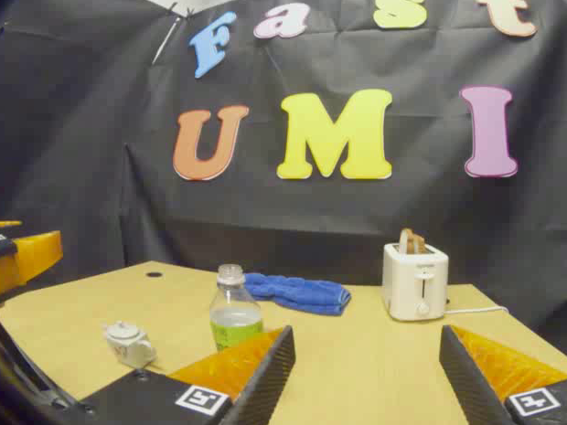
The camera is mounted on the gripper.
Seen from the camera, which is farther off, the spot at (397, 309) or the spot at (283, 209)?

the spot at (283, 209)

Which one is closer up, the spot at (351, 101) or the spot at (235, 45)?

the spot at (351, 101)

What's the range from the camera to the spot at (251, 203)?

98.7 centimeters

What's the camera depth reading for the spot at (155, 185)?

117.7 centimeters

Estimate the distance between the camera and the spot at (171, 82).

125.2 centimeters

